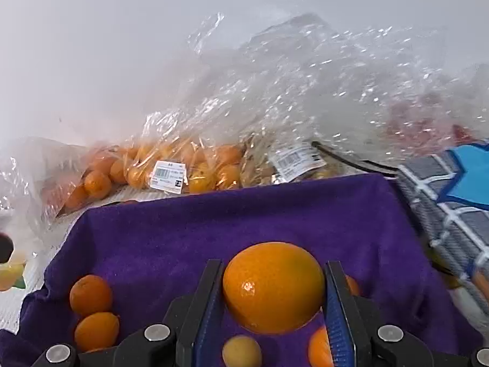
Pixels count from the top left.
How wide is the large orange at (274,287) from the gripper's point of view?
1.3 inches, roughly.
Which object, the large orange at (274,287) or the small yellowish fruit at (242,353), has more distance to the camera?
It's the small yellowish fruit.
